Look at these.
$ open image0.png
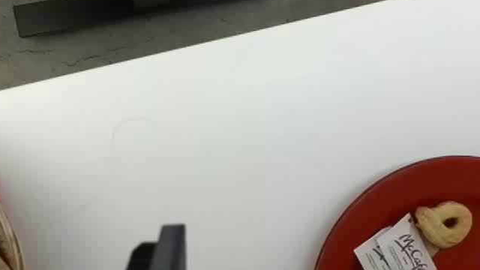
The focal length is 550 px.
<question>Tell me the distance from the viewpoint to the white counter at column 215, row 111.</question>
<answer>18.3 inches.</answer>
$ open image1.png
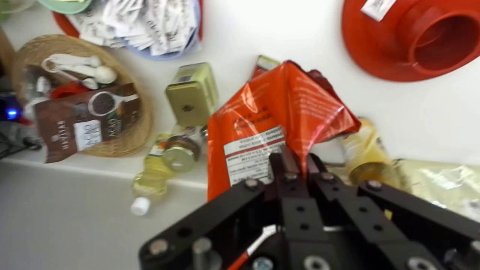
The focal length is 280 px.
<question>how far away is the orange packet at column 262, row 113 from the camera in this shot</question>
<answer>7.1 inches.</answer>
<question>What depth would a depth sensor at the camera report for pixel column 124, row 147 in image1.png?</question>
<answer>26.0 inches.</answer>
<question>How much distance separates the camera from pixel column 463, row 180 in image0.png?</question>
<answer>19.1 inches.</answer>
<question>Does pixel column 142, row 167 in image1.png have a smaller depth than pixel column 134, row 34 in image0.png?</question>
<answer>Yes.</answer>
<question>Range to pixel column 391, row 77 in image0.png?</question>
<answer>19.1 inches.</answer>
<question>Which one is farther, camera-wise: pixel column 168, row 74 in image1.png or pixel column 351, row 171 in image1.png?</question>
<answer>Pixel column 168, row 74 in image1.png.</answer>
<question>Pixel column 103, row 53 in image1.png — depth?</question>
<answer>21.3 inches.</answer>
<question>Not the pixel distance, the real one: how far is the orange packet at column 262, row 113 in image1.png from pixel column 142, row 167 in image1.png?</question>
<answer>22.1 inches.</answer>
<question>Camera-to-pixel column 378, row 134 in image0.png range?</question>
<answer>19.1 inches.</answer>
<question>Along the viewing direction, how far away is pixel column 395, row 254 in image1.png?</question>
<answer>3.0 inches.</answer>
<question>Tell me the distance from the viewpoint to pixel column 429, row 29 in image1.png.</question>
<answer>17.6 inches.</answer>
